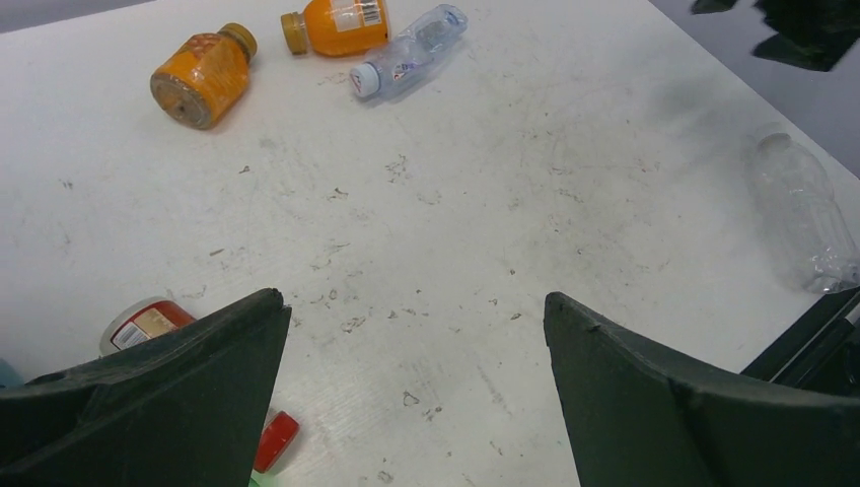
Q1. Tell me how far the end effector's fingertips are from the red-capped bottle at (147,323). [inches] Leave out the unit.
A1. 9.8

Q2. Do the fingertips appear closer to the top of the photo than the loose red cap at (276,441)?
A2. Yep

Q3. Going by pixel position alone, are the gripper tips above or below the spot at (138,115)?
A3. Below

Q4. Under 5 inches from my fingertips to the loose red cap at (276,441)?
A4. Nope

